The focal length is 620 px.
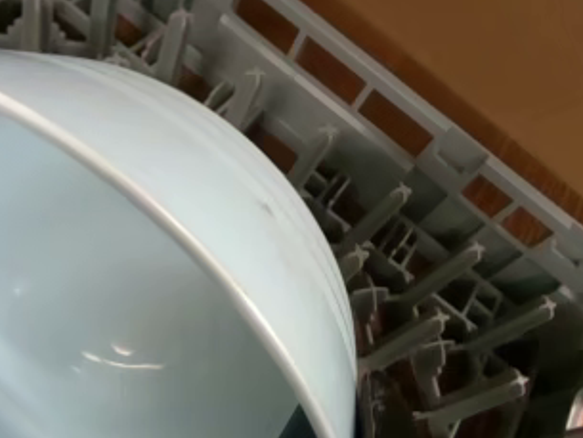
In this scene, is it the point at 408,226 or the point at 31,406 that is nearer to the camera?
the point at 31,406

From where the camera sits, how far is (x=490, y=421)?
0.39m

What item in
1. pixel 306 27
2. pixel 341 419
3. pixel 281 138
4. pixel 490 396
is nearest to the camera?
pixel 341 419

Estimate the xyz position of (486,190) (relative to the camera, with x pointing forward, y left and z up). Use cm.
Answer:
(38.2, -12.4, 1.8)

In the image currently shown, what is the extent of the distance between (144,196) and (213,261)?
1.1 centimetres

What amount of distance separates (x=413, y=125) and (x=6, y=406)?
0.964ft

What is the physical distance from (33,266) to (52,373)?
2.5 centimetres

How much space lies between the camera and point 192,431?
14.2 cm

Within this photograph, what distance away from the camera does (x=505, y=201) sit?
38.0cm

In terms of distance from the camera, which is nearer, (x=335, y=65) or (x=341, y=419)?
(x=341, y=419)

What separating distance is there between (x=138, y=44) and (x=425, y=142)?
0.20 metres

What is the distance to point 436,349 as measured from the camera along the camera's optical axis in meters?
0.37

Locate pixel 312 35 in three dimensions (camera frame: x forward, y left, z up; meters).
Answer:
(0.371, -0.013, 0.112)

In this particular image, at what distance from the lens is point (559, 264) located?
1.265ft

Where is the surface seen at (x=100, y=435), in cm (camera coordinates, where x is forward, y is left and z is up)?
(14.7, 4.2, -4.8)

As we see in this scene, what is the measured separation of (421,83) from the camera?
0.53 metres

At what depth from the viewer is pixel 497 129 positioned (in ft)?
1.76

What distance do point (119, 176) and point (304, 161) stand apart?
13.64 inches

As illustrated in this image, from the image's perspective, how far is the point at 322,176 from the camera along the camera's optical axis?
0.42 m

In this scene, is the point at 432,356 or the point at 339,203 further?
the point at 339,203

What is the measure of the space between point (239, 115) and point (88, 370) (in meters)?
0.29

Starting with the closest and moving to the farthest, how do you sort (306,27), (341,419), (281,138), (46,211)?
1. (341,419)
2. (46,211)
3. (306,27)
4. (281,138)

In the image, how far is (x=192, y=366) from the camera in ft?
0.47
